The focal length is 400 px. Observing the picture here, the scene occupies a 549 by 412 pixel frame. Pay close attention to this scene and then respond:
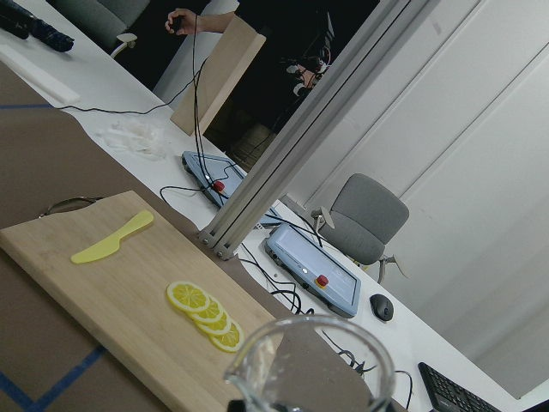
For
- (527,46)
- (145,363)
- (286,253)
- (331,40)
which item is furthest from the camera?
(527,46)

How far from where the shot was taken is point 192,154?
1.150m

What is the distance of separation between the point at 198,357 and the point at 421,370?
811mm

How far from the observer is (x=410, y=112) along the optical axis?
2.349 meters

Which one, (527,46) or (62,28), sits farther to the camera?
(527,46)

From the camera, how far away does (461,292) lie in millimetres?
2563

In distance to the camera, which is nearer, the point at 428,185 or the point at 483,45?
the point at 483,45

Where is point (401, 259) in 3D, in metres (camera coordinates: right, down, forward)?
(0.831, 0.361, 2.610)

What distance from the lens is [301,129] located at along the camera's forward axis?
1.947ft

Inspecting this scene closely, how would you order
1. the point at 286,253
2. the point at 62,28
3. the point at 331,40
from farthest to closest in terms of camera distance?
1. the point at 62,28
2. the point at 331,40
3. the point at 286,253

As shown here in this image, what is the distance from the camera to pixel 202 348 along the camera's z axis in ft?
1.591

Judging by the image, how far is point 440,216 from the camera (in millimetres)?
2472

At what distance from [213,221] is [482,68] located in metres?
2.123

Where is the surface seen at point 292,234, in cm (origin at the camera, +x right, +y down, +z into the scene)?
(5.1, 8.7, 115.3)

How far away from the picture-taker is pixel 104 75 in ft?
4.138

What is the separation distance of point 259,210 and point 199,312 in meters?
0.197

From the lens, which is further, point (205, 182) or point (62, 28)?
point (62, 28)

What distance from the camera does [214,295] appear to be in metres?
0.573

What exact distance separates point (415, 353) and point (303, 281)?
0.425 meters

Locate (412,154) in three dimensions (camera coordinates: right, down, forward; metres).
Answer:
(0.830, -0.308, 2.411)

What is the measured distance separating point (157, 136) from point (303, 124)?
600 millimetres

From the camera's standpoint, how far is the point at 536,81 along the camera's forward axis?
2.149m

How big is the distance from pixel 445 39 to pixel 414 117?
17.53 inches
